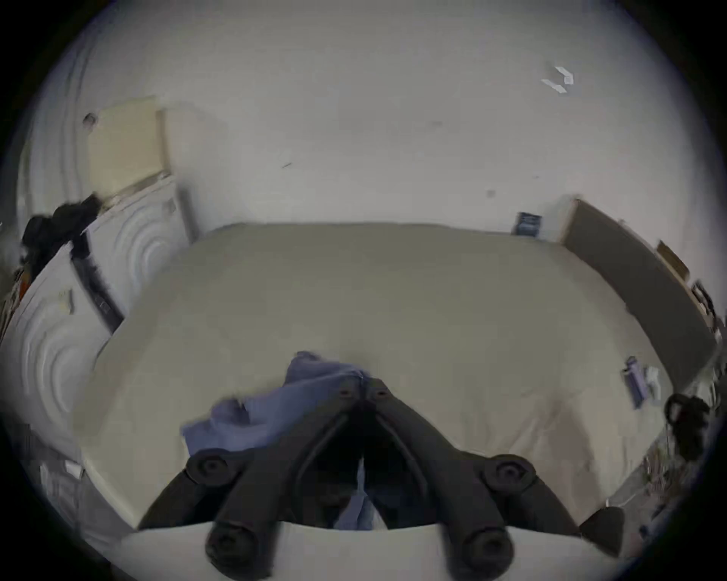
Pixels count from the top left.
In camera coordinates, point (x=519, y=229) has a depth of 97.6 cm.
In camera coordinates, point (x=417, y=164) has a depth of 81.9 cm.
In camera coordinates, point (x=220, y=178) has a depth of 82.7 cm.
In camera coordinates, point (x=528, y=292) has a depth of 56.6 cm.
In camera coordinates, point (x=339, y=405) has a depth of 8.6 cm.
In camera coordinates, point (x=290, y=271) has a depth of 61.7 cm.
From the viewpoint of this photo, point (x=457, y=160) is 79.1 cm away.
